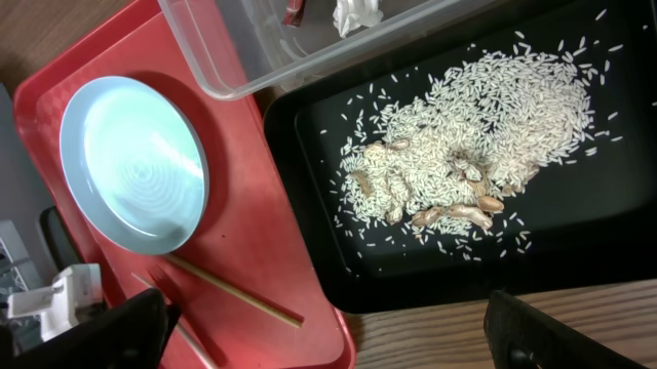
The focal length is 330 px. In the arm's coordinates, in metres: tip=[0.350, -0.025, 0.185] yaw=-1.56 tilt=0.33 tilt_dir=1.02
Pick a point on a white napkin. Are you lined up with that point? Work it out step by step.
White napkin: at (363, 15)
Where the gripper would land: (391, 170)
Gap right in the image ≈ -0.022 m
Gap up in the image ≈ 0.111 m
Image right, in the arm's axes = (cos(yaw), sin(yaw)) = (cos(-1.56), sin(-1.56)) = (0.011, -1.000)
Image up, in the arm's axes = (-sin(yaw), cos(yaw)) = (1.000, 0.011)
Move = gap right · image right + gap up · image up = -0.022 · (0.011, -1.000) + 0.111 · (1.000, 0.011) = (0.111, 0.023) m
Goal = tip + move = (0.350, -0.025) + (0.111, 0.023) = (0.461, -0.002) m
Distance to move = √(0.111² + 0.023²) = 0.113 m
Lined up (within 0.02 m)? 0.113 ≥ 0.02, so no
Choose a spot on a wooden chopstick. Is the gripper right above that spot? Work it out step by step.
Wooden chopstick: at (169, 256)
Where the gripper would land: (391, 170)
Gap right in the image ≈ -0.240 m
Gap up in the image ≈ -0.116 m
Image right, in the arm's axes = (cos(yaw), sin(yaw)) = (cos(-1.56), sin(-1.56)) = (0.011, -1.000)
Image up, in the arm's axes = (-sin(yaw), cos(yaw)) = (1.000, 0.011)
Move = gap right · image right + gap up · image up = -0.240 · (0.011, -1.000) + (-0.116) · (1.000, 0.011) = (-0.119, 0.239) m
Goal = tip + move = (0.350, -0.025) + (-0.119, 0.239) = (0.231, 0.214) m
Distance to move = √((-0.119)² + 0.239²) = 0.267 m
Lined up (within 0.02 m)? 0.267 ≥ 0.02, so no
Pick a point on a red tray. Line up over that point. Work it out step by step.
Red tray: at (244, 245)
Where the gripper would land: (391, 170)
Gap right in the image ≈ -0.144 m
Gap up in the image ≈ -0.089 m
Image right, in the arm's axes = (cos(yaw), sin(yaw)) = (cos(-1.56), sin(-1.56)) = (0.011, -1.000)
Image up, in the arm's axes = (-sin(yaw), cos(yaw)) = (1.000, 0.011)
Move = gap right · image right + gap up · image up = -0.144 · (0.011, -1.000) + (-0.089) · (1.000, 0.011) = (-0.091, 0.143) m
Goal = tip + move = (0.350, -0.025) + (-0.091, 0.143) = (0.259, 0.118) m
Distance to move = √((-0.091)² + 0.143²) = 0.169 m
Already lined up (within 0.02 m)? 0.169 ≥ 0.02, so no
